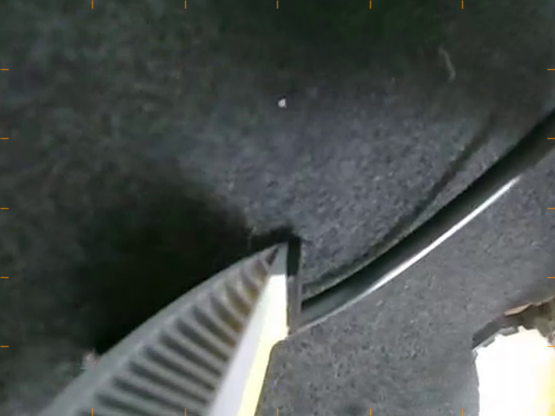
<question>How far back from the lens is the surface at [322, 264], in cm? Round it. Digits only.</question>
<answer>15</answer>
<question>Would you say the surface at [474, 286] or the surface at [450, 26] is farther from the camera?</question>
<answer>surface at [474, 286]</answer>
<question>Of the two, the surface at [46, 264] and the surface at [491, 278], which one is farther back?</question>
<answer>surface at [491, 278]</answer>
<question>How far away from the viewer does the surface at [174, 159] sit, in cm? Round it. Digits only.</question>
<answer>11</answer>
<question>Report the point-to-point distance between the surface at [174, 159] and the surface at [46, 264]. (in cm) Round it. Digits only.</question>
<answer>3</answer>
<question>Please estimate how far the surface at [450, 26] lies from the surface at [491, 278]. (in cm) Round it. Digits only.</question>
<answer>11</answer>
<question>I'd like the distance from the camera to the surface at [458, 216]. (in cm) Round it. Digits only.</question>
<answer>16</answer>
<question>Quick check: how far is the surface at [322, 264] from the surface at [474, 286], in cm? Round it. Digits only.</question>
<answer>7</answer>
